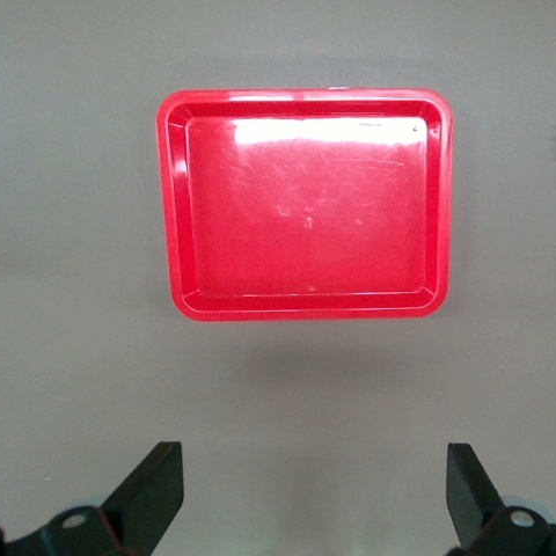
(1) Where in the image do you see the red tray, and how far from the camera (in centimetres)?
Solution: (x=307, y=203), 54.3cm
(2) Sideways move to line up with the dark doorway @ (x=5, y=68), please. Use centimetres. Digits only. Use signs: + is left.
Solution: dark doorway not visible
